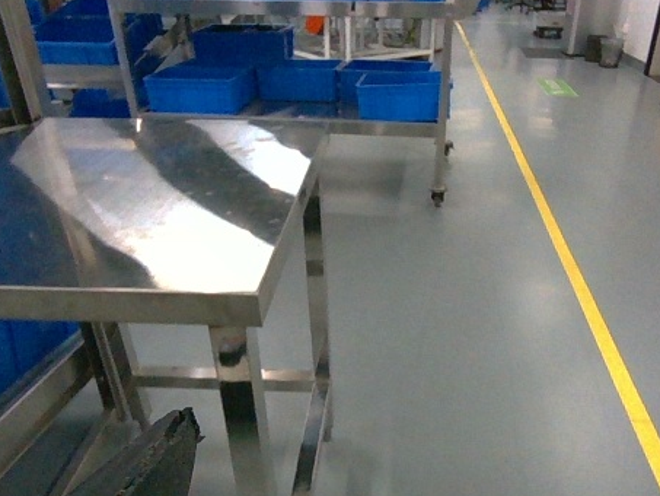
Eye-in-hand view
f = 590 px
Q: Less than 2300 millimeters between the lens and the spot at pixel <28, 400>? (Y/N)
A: Y.
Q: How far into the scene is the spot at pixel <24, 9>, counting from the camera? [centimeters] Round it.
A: The camera is 111 centimeters from the spot at pixel <24, 9>.
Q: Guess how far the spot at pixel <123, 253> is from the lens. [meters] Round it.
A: The spot at pixel <123, 253> sits about 0.65 meters away.
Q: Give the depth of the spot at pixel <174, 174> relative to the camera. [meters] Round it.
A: Maybe 0.88 meters.
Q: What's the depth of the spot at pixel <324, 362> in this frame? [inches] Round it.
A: Somewhere near 53 inches.
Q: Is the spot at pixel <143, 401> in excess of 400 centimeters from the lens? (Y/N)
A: N.
